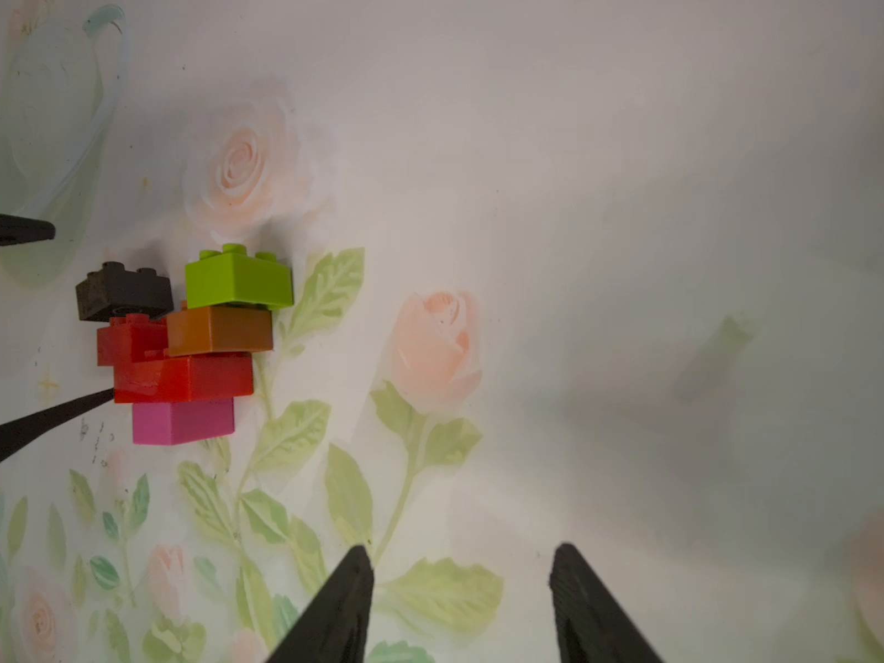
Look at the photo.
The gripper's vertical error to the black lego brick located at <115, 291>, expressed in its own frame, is 2 centimeters up.
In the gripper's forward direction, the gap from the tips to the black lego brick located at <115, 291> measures 13 centimeters.
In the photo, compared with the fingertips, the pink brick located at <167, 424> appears higher.
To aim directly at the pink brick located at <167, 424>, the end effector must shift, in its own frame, down.
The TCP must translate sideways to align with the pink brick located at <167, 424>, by 15 centimeters left.
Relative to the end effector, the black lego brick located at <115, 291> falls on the left.
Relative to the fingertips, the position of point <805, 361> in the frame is higher.
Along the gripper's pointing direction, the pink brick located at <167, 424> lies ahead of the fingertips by 9 centimeters.
